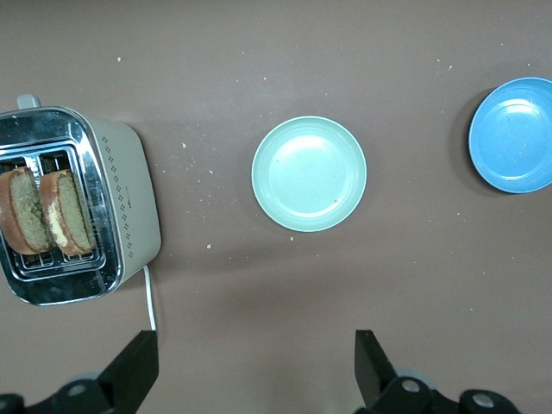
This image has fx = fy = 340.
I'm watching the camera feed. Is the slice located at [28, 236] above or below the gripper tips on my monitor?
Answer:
In the image, the slice located at [28, 236] is above the gripper tips.
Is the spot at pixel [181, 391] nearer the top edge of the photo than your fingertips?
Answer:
No.
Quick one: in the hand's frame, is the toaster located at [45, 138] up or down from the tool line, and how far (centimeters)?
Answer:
The gripper should go 12.8 centimeters up.
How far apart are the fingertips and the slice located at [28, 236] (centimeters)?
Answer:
Roughly 35.8 centimeters.
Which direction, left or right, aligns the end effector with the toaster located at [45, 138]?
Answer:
Left, no doubt.
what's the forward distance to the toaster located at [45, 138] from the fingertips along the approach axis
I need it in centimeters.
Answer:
That'd be 24.6 centimeters.
